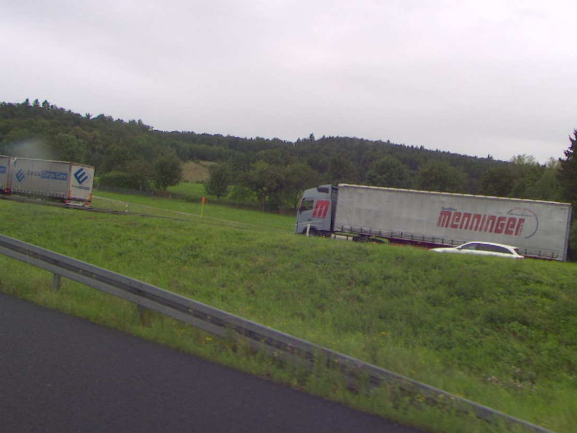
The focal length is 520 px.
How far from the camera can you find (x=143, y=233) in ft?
50.4

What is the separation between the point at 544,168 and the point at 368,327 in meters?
77.7

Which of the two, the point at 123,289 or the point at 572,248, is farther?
the point at 572,248

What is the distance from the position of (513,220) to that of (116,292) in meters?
24.7

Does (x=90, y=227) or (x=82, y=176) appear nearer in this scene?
(x=90, y=227)

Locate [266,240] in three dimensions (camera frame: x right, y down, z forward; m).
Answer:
(-0.55, 0.61, 13.84)

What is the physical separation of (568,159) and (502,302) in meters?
61.6

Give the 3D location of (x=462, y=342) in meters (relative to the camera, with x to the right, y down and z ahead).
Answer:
(2.71, 1.88, 7.75)

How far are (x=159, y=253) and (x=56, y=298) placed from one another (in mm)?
4969

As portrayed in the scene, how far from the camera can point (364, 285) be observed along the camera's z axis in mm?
10152

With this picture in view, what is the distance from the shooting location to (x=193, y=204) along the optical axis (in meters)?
76.3

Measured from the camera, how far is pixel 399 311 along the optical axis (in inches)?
343

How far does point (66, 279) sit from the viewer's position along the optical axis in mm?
8902

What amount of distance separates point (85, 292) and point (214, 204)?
72413mm

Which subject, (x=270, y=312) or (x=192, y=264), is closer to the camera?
(x=270, y=312)

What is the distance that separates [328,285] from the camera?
9.88m

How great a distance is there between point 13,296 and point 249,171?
72905 mm

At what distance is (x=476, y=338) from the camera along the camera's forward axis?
307 inches

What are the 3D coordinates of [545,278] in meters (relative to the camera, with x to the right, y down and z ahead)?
(5.13, 1.20, 9.87)

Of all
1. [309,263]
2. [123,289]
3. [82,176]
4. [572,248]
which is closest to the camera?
[123,289]

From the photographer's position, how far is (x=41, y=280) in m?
8.74

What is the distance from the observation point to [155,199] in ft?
258

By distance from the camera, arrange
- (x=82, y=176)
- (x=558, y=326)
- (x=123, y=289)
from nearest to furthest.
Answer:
1. (x=123, y=289)
2. (x=558, y=326)
3. (x=82, y=176)
